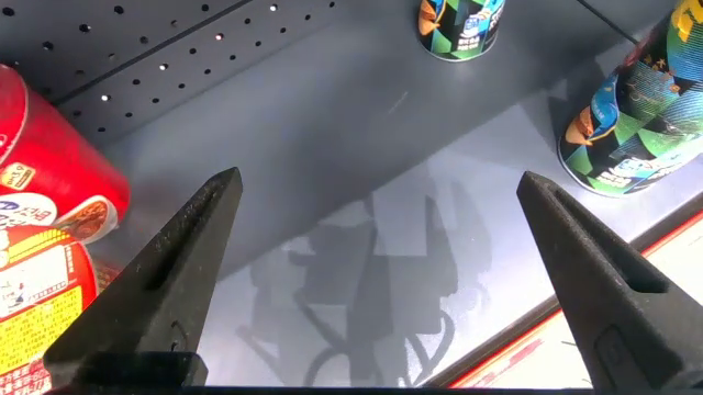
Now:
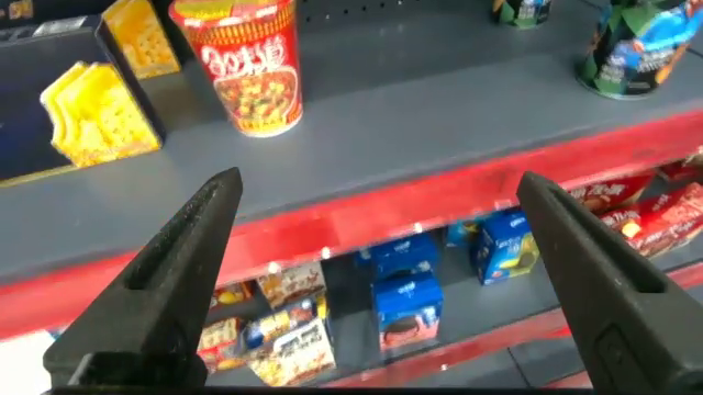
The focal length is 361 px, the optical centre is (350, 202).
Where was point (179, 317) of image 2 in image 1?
on the gripper
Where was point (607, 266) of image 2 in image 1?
on the gripper
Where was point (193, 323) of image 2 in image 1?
on the gripper
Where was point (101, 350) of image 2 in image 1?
on the gripper
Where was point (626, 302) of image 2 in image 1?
on the gripper
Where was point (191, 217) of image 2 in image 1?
on the gripper
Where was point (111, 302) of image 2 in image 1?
on the gripper
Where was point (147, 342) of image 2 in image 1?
on the gripper
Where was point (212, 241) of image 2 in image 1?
on the gripper
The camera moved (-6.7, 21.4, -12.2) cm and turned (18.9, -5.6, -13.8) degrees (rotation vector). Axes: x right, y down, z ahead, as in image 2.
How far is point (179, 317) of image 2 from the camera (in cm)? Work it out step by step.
In image 1: it moves with the camera, so can't triangulate
Estimated depth ≈ 8.2 cm
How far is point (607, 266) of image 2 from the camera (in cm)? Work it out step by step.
In image 1: it moves with the camera, so can't triangulate
Estimated depth ≈ 8.5 cm
